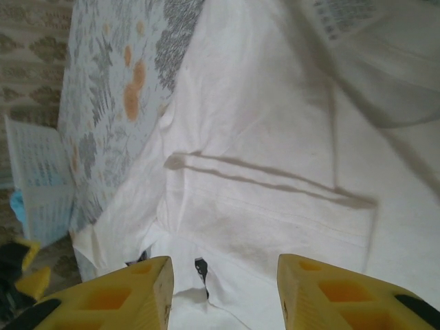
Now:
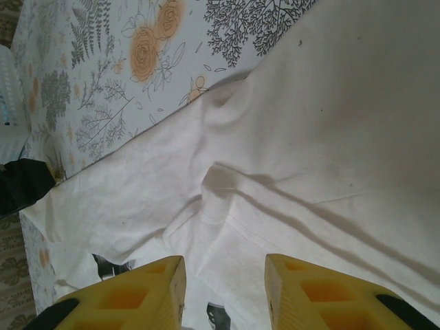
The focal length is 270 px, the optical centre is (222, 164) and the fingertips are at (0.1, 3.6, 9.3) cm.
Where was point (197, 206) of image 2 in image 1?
[165, 183]
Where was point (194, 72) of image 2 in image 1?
[156, 103]
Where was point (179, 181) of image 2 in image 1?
[161, 176]
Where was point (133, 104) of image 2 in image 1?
[131, 138]
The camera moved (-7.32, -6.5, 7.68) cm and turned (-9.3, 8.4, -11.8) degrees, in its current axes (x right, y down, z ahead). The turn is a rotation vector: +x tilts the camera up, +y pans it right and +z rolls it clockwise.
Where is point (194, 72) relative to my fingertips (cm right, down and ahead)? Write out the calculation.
In image 1: (156, 103)
Lens distortion: small
Corrected for the turn = (156, 103) rotated by (9.3, -8.4, 11.8) degrees = (128, 33)
Disparity in x = 128 - 194 = -66 px
Pixels from centre = 128 - 222 = -94 px
Depth = (focal length × move right - pixels from centre × move ahead) / disparity = (270 × (-7.32) - (-94) × 7.68) / (-66) = (-1976.4 - (-721.92)) / (-66) = -1254.48 / (-66) = 19.0 cm
Right of the camera = (x - centre x) × depth / focal length = (194 - 222) × 19.0 / 270 = -2.0 cm
Down from the camera = (y - centre y) × depth / focal length = (72 - 164) × 19.0 / 270 = -6.5 cm
From the fingertips = (right, down, depth) - fingertips = (-2.0, -6.5, 19.0) - (0.1, 3.6, 9.3) = (-2.1, -10.1, 9.7) cm
Would closing now pinch that exact spot? no
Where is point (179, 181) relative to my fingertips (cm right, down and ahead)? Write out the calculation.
In image 1: (161, 176)
Lens distortion: small
Corrected for the turn = (161, 176) rotated by (9.3, -8.4, 11.8) degrees = (120, 114)
Disparity in y = 114 - 181 = -67 px
Pixels from centre = 114 - 164 = -50 px
Depth = (focal length × move down - pixels from centre × move ahead) / disparity = (270 × (-6.5) - (-50) × 7.68) / (-67) = (-1755 - (-384)) / (-67) = -1371 / (-67) = 20.5 cm
Right of the camera = (x - centre x) × depth / focal length = (179 - 222) × 20.5 / 270 = -3.3 cm
Down from the camera = (y - centre y) × depth / focal length = (181 - 164) × 20.5 / 270 = 1.3 cm
From the fingertips = (right, down, depth) - fingertips = (-3.3, 1.3, 20.5) - (0.1, 3.6, 9.3) = (-3.4, -2.3, 11.2) cm
Would closing now pinch that exact spot? no
